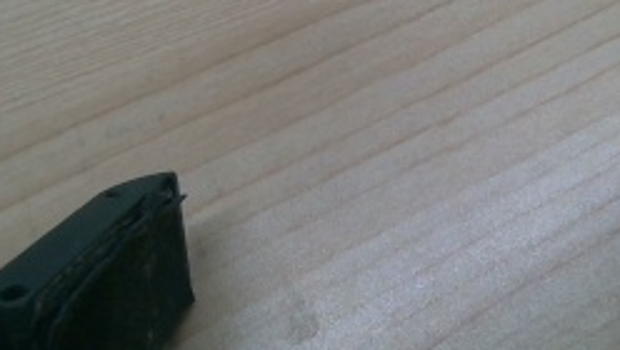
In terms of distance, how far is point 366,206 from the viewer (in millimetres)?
105

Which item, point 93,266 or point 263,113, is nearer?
point 93,266

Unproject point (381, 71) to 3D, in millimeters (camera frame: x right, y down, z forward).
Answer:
(16, -23, 118)

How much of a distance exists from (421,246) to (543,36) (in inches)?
2.28

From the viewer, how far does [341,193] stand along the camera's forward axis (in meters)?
0.11

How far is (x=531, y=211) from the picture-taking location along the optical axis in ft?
0.33

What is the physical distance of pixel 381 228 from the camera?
0.10 m

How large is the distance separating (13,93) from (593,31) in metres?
0.13

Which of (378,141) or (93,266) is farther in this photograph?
(378,141)

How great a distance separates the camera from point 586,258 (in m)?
0.09

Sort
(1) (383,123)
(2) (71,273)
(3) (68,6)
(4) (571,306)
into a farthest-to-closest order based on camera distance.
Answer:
(3) (68,6)
(1) (383,123)
(4) (571,306)
(2) (71,273)

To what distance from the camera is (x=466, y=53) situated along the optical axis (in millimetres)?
118

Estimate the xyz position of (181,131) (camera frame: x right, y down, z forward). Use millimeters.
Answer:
(-27, -9, 118)

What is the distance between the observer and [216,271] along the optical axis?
10.3cm

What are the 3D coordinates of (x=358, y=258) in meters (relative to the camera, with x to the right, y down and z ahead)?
(0.009, 0.015, 0.101)

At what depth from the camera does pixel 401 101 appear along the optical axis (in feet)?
0.38

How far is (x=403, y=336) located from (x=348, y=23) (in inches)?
2.80

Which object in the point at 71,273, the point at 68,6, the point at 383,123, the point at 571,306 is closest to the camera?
the point at 71,273

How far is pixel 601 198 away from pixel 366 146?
4.7 cm

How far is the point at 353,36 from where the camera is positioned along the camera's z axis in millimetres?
123

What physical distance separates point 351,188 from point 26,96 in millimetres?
76

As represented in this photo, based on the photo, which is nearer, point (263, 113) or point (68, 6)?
point (263, 113)

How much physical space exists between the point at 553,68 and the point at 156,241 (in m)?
0.09
